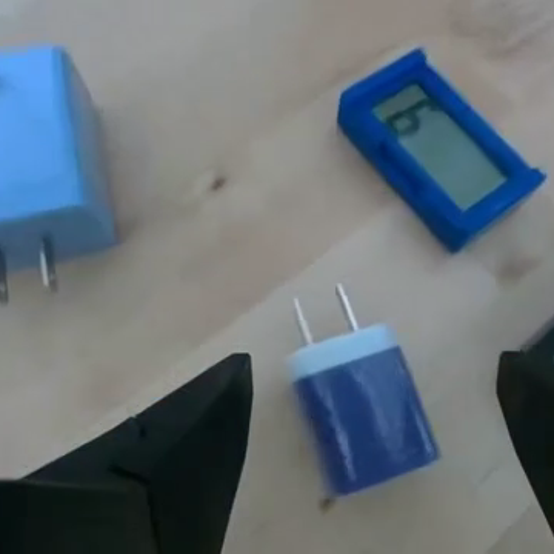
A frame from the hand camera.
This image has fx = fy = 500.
Were the photo reflected across its horizontal midline, where would the light blue plug at 0,151 end up, right or left? Format: JSON
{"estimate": "left"}
If the small dark blue plug at 360,414 is going to bump into the light blue plug at 0,151 by moving sideways, it has to move which way in the picture, right or left? Format: JSON
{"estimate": "left"}
